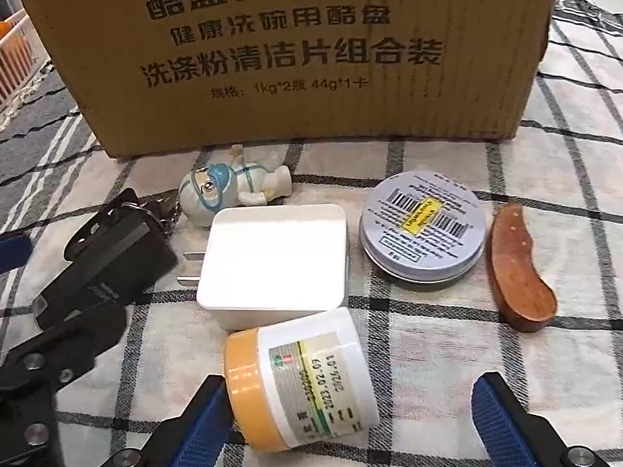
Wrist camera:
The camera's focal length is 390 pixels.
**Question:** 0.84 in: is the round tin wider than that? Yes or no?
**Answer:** yes

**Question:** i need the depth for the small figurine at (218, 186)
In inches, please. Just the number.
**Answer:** 6.1

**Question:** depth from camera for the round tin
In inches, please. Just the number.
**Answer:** 5.7

